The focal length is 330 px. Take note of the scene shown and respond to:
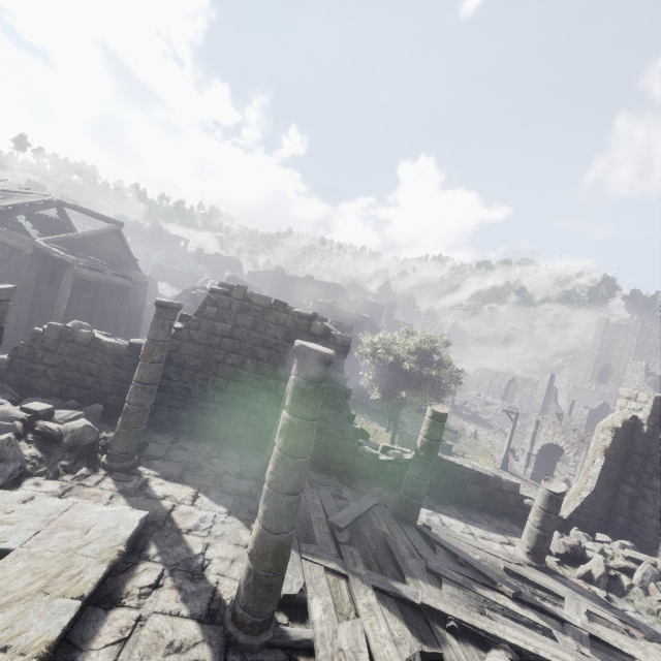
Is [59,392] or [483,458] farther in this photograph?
[483,458]

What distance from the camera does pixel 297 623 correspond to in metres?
4.86

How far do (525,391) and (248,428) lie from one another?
4983 cm

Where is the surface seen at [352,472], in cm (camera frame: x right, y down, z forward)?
(73, 466, 1085)

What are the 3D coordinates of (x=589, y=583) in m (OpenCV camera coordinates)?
(6.73, 6.57, 8.60)

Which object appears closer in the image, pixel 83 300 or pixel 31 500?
pixel 31 500

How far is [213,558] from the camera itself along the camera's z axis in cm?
563

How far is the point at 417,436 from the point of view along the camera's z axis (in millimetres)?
28781

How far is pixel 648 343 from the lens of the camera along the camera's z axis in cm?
5356

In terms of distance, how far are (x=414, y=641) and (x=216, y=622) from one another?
2.89 m

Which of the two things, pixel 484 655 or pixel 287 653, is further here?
pixel 484 655

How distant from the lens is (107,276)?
750 inches

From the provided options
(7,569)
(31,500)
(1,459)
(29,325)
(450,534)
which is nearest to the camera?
(7,569)

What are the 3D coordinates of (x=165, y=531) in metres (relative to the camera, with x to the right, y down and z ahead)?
(-2.95, 3.59, 5.91)

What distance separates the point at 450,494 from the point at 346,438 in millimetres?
4074

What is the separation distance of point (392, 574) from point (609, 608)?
5.83 metres

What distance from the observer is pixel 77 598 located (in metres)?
3.95

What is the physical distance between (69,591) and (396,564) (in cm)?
536

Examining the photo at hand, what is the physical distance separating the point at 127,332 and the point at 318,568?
81.2ft

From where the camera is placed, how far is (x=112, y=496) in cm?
652

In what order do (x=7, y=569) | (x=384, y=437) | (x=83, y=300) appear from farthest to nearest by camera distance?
(x=384, y=437) > (x=83, y=300) > (x=7, y=569)

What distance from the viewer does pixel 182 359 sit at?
1018 centimetres

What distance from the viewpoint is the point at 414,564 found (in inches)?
263
